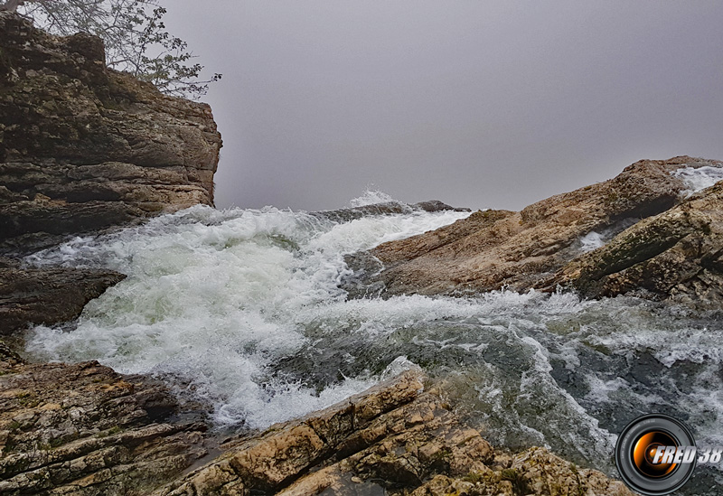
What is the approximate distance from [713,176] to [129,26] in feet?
72.4

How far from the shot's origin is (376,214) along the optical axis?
597 inches

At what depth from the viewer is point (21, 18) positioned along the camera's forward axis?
1136 cm

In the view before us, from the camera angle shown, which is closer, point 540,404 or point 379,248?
point 540,404

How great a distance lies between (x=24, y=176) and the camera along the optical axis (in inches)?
436

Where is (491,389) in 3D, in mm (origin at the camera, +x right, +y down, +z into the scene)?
(1405, 1537, 4215)

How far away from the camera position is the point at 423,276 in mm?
8969

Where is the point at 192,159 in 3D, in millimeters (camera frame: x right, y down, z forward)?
(-6734, -3520, 15461)

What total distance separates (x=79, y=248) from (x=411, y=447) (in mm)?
10228

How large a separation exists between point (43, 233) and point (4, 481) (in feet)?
31.3

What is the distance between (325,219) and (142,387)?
9612 mm

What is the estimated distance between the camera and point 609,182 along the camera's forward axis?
30.0 ft

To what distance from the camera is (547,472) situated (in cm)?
279

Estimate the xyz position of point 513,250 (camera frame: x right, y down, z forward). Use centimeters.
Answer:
(339, 6, 865)

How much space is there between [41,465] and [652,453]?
200 inches

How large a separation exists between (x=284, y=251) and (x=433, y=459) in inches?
346

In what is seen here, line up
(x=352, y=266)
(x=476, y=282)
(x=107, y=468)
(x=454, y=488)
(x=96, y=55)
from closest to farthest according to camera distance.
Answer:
1. (x=454, y=488)
2. (x=107, y=468)
3. (x=476, y=282)
4. (x=352, y=266)
5. (x=96, y=55)

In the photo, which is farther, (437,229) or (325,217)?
(325,217)

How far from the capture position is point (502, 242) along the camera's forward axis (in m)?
9.43

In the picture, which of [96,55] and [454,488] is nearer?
[454,488]

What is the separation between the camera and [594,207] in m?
8.70

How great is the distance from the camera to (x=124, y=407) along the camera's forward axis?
14.2 feet

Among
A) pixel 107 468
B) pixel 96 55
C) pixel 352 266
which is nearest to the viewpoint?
pixel 107 468
